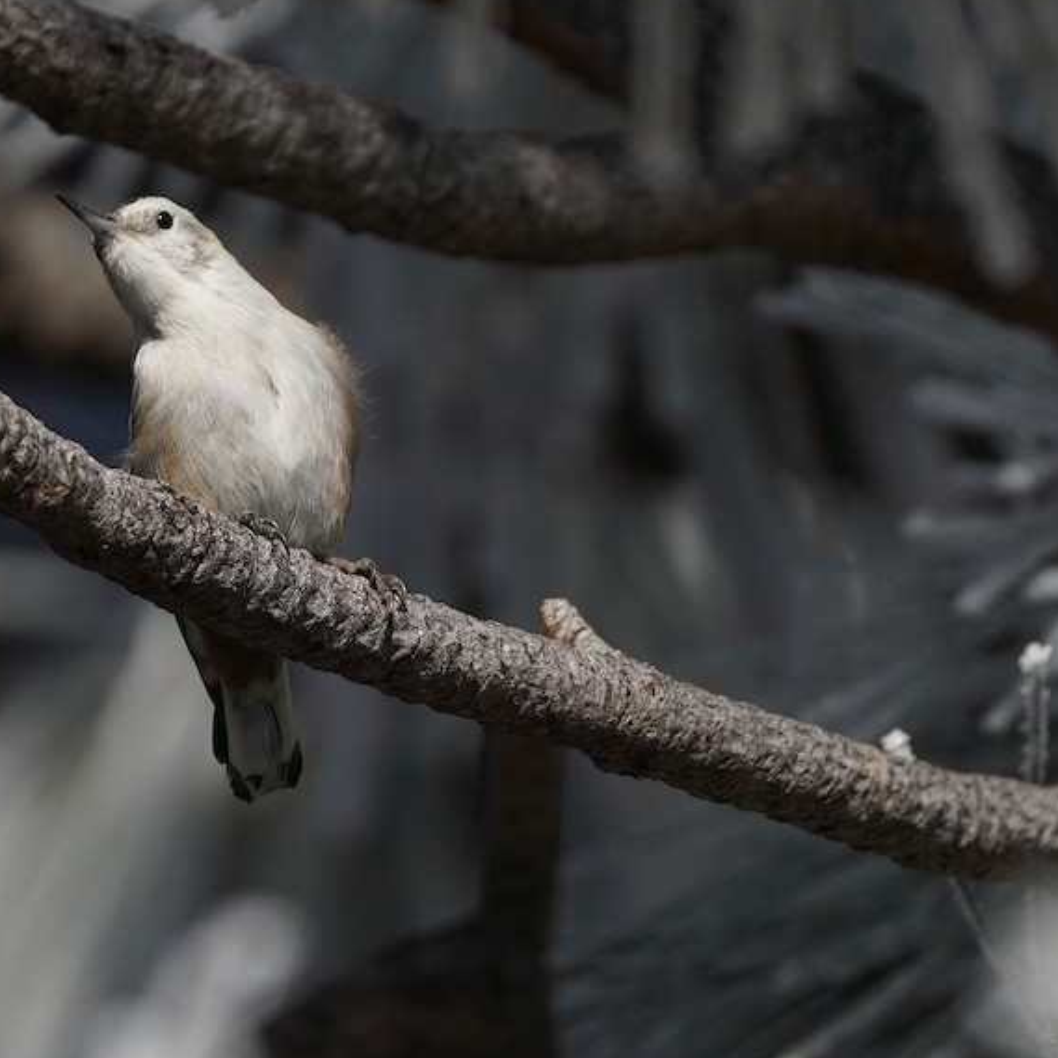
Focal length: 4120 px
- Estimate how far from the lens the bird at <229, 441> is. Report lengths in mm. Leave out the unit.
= 771
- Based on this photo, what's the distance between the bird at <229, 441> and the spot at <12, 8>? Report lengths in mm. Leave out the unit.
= 192
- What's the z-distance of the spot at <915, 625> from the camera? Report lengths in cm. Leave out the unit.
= 69
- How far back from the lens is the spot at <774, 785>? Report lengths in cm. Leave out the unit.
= 57
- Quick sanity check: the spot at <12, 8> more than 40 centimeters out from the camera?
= yes
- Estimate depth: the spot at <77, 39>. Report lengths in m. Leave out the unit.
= 0.60
